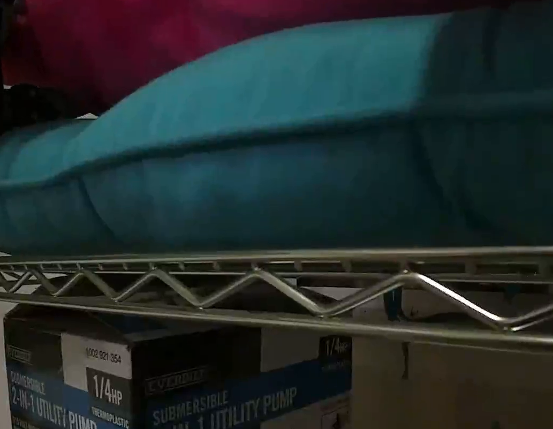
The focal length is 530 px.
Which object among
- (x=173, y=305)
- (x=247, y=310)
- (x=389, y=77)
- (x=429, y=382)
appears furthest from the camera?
(x=429, y=382)

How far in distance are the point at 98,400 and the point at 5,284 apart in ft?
0.311

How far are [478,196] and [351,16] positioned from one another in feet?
0.379

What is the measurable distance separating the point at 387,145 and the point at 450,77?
0.97 inches

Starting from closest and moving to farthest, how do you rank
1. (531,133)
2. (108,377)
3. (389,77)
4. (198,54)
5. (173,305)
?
(531,133) → (389,77) → (173,305) → (198,54) → (108,377)

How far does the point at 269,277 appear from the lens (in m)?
0.186

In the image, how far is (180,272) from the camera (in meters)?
0.221

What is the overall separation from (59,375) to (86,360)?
0.155ft

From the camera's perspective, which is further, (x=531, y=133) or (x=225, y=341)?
(x=225, y=341)

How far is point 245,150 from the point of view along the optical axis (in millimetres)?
180

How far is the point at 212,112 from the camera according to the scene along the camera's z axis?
0.191m

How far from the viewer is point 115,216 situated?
0.774 ft

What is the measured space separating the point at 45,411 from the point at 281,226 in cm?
30.9

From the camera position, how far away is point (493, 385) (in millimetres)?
587

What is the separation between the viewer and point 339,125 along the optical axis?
6.22 inches

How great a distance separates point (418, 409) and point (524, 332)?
0.573 metres

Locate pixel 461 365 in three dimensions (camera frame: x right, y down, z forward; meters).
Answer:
(0.232, 0.181, 0.615)

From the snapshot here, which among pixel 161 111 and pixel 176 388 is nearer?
pixel 161 111

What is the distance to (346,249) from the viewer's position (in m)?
0.167

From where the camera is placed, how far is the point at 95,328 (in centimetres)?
33.9

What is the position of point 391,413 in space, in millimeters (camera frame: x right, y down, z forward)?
(157, 264, 668)

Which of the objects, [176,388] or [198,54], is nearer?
[198,54]

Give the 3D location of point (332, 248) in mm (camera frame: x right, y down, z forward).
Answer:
(18, 10, 170)
